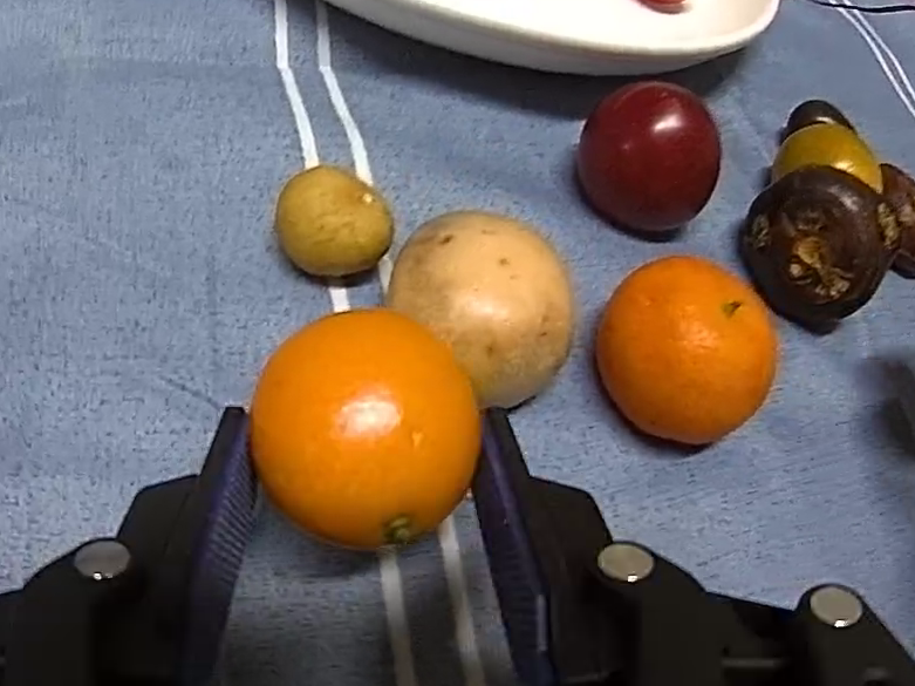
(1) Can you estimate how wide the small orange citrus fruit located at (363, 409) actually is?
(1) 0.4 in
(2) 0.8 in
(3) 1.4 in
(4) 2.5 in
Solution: (3) 1.4 in
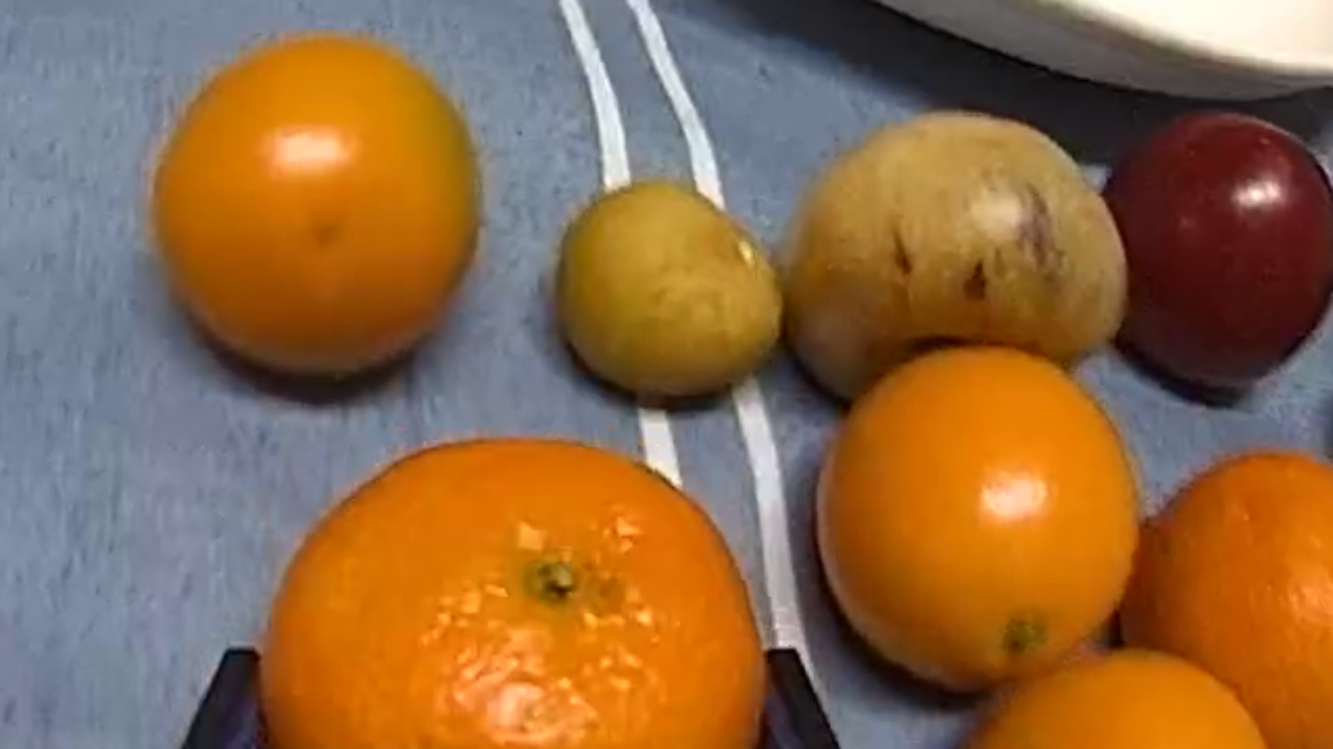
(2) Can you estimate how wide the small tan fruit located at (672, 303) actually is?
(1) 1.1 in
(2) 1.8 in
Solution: (1) 1.1 in
